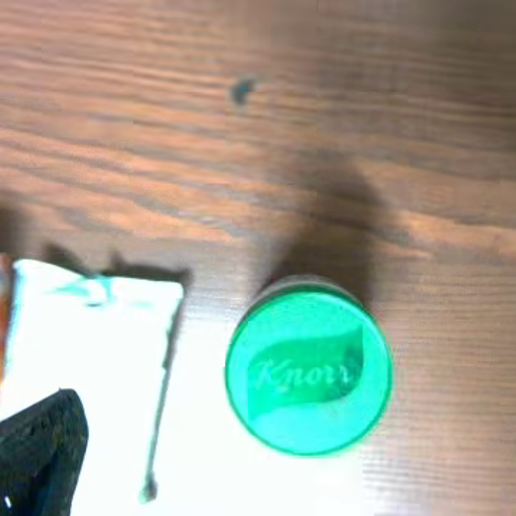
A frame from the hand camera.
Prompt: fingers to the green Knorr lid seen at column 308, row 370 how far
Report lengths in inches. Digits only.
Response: 3.3

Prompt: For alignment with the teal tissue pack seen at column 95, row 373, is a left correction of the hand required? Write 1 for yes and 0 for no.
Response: 1

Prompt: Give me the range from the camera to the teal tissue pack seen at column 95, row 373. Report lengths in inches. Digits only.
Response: 9.3

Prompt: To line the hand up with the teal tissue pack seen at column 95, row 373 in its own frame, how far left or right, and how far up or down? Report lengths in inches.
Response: left by 4.4; down by 3.2

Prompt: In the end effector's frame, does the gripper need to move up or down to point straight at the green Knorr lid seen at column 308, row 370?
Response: down

